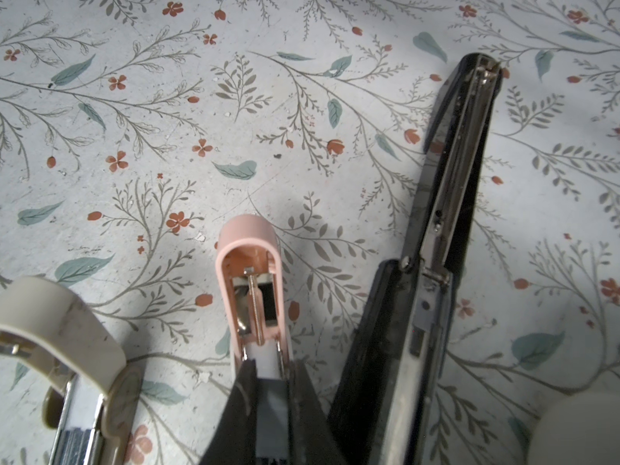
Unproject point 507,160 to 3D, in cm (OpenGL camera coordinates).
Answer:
(12.9, 4.5, -19.3)

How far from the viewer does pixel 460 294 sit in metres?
0.160

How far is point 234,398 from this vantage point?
7.2 cm

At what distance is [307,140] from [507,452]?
18.4 cm

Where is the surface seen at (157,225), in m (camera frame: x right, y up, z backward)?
(-0.091, 0.004, -0.145)

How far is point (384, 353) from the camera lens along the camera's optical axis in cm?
12.4

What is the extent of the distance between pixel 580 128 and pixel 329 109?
0.175m

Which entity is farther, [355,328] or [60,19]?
[60,19]

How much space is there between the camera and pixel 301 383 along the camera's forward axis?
8.0 cm

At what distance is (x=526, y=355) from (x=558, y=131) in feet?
0.485

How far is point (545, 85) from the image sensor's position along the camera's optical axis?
218 mm

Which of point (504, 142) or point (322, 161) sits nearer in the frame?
point (322, 161)

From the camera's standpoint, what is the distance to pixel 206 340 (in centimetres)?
13.2

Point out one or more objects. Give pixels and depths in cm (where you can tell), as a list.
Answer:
- cream plastic stapler (56,318): 6.9 cm
- long black metal stapler (455,181): 14.8 cm
- small pink plastic stapler (250,241)

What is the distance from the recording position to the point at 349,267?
155 mm

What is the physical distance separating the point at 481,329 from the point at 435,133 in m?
0.108

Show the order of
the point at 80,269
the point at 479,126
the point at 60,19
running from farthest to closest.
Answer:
the point at 60,19, the point at 479,126, the point at 80,269

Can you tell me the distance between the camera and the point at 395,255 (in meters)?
0.161
